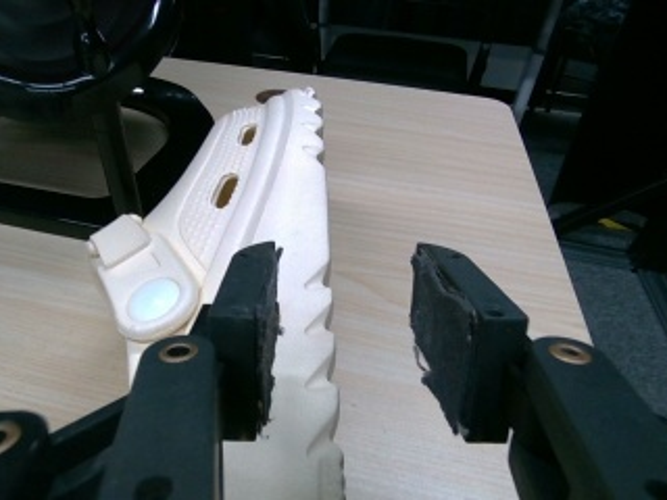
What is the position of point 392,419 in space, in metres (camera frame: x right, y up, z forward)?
(0.027, -0.077, 0.208)

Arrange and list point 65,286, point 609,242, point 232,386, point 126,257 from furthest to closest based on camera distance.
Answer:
1. point 609,242
2. point 65,286
3. point 126,257
4. point 232,386

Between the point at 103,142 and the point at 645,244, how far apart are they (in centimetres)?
143.3

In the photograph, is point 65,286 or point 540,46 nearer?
point 65,286

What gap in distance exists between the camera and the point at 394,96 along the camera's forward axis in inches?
20.15

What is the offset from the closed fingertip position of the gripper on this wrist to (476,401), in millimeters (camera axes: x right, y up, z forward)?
(22, -19, -36)

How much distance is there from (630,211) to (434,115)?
115.8 centimetres

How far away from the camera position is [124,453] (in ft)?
0.156

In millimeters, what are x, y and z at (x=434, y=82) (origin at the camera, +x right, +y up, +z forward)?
(262, 438, 1198)

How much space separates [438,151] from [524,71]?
1431 mm

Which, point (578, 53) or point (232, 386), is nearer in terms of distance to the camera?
point (232, 386)

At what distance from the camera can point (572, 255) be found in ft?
4.366

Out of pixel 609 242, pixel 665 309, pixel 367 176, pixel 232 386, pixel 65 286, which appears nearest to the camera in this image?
pixel 232 386

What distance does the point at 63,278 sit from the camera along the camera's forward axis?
0.832ft

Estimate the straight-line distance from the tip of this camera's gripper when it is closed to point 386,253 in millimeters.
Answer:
189

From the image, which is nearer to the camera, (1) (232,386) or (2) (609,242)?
(1) (232,386)

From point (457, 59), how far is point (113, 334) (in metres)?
1.298

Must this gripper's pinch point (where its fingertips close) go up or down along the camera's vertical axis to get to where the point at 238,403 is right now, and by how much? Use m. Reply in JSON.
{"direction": "down", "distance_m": 0.019}

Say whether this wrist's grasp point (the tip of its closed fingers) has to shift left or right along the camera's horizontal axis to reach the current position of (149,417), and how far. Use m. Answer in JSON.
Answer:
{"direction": "left", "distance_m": 0.024}

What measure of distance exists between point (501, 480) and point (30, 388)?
0.212 m

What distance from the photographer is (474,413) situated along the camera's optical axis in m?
0.077

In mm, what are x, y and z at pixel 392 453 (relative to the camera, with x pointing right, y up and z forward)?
(25, -87, 195)

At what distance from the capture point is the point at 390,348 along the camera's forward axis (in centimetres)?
23.9

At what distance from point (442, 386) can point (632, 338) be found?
1.239m

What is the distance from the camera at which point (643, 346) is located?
108.5 centimetres

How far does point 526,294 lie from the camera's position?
0.923 feet

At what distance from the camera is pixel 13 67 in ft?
0.690
